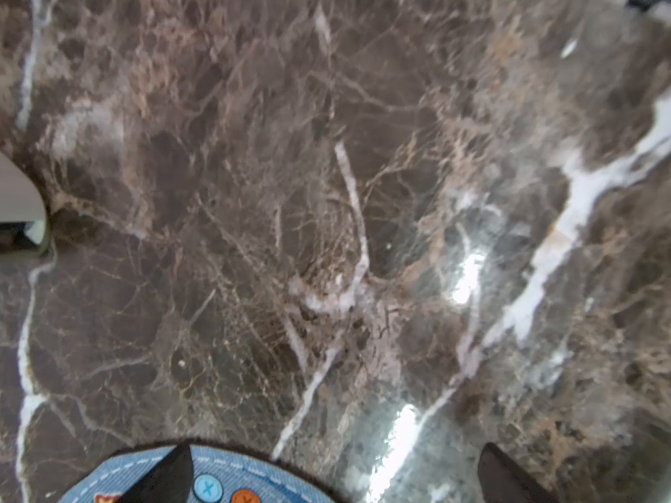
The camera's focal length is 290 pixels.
(1) How far off are the gripper fingertips from the blue coaster near (241, 489)? A rough figure will do. Reply in plain English.
Solution: Close to 64 millimeters.
